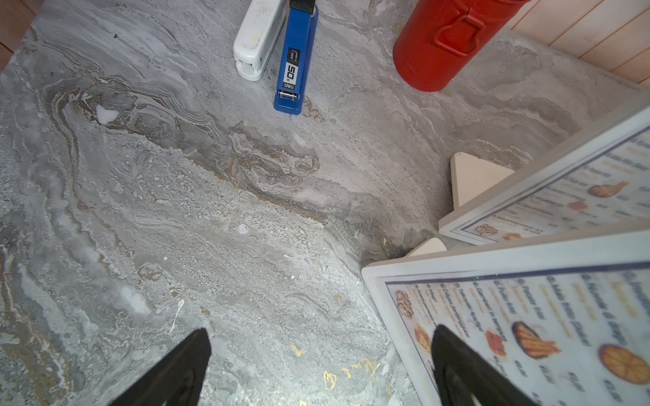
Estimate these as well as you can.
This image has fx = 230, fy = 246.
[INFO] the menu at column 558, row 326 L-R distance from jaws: 10.7 centimeters to the right.
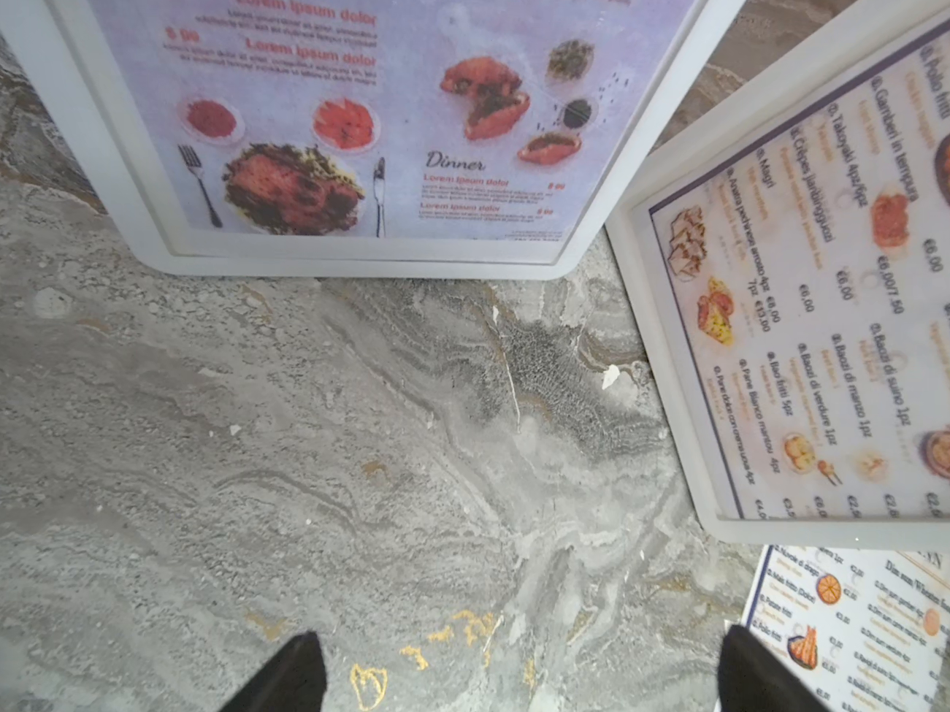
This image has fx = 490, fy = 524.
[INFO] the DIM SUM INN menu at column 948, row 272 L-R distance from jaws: 13.0 centimeters to the right.
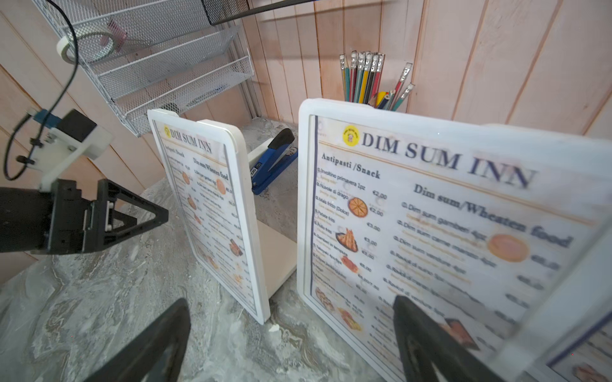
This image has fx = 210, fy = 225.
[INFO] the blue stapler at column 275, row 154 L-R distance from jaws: 4.3 centimeters to the left.
